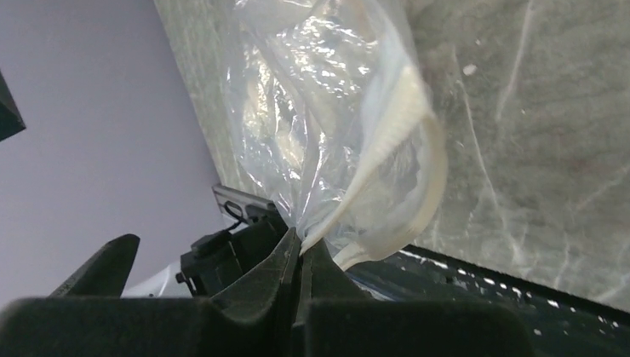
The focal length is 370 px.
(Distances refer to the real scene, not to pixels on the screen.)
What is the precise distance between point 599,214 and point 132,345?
215 millimetres

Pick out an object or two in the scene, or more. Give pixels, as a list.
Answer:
- zipper [394, 129]

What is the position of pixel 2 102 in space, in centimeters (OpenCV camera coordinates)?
(-21.4, -5.2, 25.4)

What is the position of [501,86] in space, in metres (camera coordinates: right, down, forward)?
(0.099, -0.049, 0.196)

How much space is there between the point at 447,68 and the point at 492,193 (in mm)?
81

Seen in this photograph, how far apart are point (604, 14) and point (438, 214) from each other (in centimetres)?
15.5

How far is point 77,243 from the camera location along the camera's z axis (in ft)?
2.199

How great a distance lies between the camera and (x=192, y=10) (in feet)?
1.689

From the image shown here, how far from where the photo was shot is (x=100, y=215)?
0.686 meters

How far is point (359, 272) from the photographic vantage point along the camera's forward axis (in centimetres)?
40.2

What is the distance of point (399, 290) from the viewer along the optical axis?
13.77 inches

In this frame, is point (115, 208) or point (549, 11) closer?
point (549, 11)

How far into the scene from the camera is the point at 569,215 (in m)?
0.191

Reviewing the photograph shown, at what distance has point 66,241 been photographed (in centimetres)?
66.1

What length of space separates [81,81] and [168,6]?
215 mm

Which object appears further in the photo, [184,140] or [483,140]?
[184,140]

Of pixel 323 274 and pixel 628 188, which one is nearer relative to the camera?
pixel 323 274

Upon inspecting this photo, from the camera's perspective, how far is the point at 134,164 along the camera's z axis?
2.330 feet
